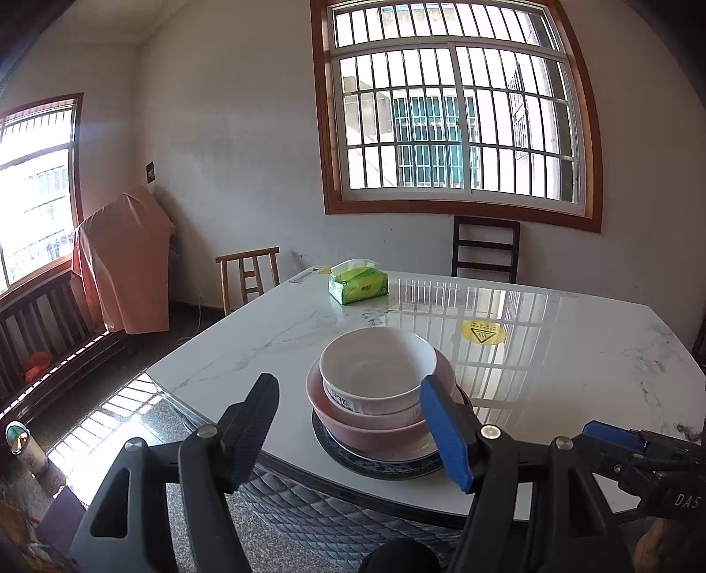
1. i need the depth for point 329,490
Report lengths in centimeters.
25.9 centimeters
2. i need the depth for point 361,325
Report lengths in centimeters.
57.5 centimeters
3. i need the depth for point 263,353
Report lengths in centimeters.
50.1 centimeters
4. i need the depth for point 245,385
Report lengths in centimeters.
41.3 centimeters
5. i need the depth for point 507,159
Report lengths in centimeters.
114.8 centimeters
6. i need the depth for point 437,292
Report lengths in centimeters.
70.7 centimeters
